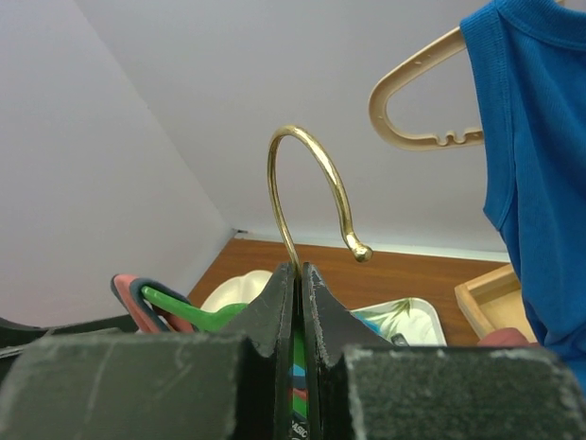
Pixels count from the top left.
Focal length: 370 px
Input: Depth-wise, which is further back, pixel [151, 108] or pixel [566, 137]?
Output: Farther: pixel [151, 108]
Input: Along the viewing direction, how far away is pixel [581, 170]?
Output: It's roughly 27.7 cm from the lens.
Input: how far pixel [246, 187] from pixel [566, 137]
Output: 71.7 cm
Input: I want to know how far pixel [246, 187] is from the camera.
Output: About 91.1 cm.
